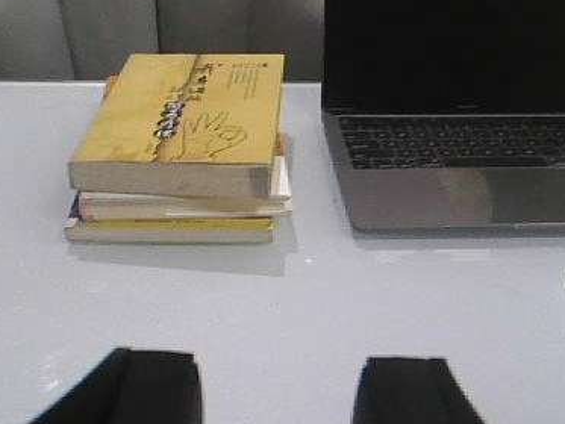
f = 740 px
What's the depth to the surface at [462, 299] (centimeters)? Maybe 51 centimeters.
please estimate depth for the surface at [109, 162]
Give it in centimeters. Around 53 centimeters.
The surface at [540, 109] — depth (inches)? Roughly 30 inches.
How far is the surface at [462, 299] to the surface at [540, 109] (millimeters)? My estimate is 323 millimeters.
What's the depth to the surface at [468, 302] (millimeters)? 509 millimeters, roughly.
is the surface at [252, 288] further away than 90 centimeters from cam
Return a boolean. false
